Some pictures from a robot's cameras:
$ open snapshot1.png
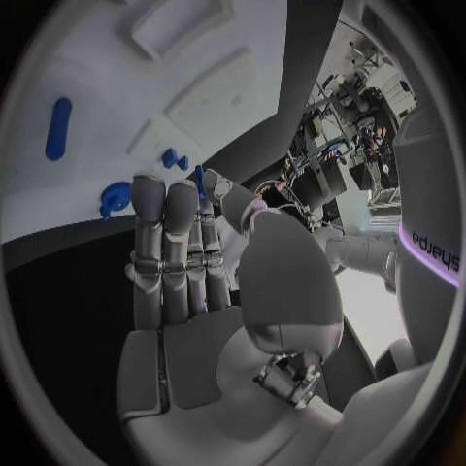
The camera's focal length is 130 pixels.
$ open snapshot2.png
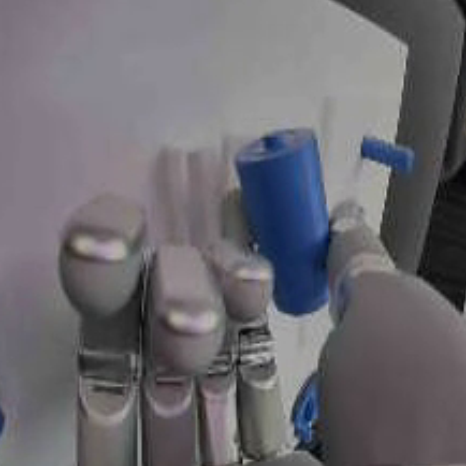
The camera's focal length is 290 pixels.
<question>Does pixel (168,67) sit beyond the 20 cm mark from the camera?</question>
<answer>Nope.</answer>
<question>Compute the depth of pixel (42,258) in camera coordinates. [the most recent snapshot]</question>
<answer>9.2 cm.</answer>
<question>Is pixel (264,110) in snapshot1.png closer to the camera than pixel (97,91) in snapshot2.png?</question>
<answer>Nope.</answer>
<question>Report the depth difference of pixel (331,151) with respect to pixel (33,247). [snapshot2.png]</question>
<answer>10.2 cm.</answer>
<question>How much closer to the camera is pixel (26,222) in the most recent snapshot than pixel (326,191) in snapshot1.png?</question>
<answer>92.8 cm.</answer>
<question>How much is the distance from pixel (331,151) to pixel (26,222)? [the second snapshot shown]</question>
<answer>17.7 cm.</answer>
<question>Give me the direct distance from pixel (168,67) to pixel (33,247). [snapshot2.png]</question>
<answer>7.0 cm.</answer>
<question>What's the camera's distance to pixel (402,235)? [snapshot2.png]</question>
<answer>42.2 cm.</answer>
